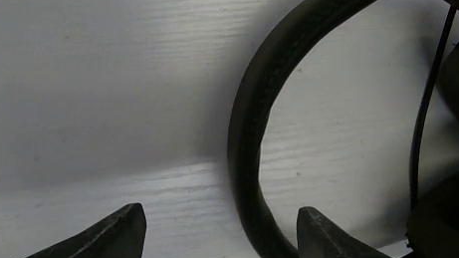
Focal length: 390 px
1. Tapping the padded headband at column 339, row 1 on its left edge sends it which way, toward the centre or away from the centre of the image?
[a] away from the centre
[b] toward the centre
a
2. Should a hand pushing the padded headband at column 339, row 1 toward the gripper rest on its right side, camera's view?
[a] no
[b] yes
b
